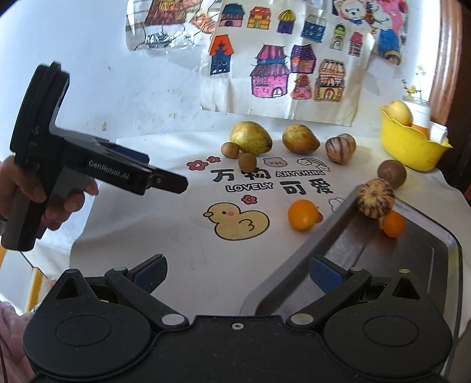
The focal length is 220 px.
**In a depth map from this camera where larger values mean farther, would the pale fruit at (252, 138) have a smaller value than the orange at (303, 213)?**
No

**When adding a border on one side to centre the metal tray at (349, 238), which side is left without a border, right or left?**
Left

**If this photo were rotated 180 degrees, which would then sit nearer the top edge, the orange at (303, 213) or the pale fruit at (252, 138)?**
The orange

